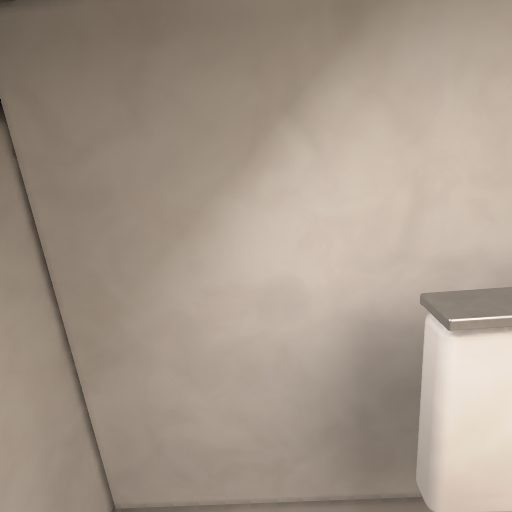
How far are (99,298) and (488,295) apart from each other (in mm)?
1616

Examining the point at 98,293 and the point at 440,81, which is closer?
the point at 440,81

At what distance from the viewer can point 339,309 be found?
65.03 inches

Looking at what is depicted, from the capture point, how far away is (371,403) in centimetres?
180.4

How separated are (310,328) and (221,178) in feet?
2.761

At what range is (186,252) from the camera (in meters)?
1.591

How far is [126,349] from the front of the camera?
1.752 m

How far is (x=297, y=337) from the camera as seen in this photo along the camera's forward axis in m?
1.703

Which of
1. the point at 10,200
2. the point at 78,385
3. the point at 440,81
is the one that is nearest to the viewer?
the point at 440,81

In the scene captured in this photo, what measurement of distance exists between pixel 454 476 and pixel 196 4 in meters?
1.905

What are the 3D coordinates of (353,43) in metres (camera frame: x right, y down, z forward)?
(0.380, -0.829, 1.323)

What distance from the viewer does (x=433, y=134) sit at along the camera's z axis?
141.0 centimetres

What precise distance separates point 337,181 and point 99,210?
3.531 ft

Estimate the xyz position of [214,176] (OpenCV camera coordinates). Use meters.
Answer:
(-0.182, -0.348, 1.486)

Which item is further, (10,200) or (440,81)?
(10,200)

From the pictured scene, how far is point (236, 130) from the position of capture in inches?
56.24

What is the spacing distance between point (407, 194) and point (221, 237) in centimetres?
84.6

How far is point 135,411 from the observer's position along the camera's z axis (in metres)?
1.864

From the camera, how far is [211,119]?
4.655 feet

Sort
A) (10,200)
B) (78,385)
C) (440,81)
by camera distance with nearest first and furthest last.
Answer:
(440,81)
(10,200)
(78,385)

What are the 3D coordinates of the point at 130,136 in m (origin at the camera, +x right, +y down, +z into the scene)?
(-0.536, -0.510, 1.448)

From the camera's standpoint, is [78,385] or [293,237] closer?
[293,237]

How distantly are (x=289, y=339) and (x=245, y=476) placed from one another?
0.933m
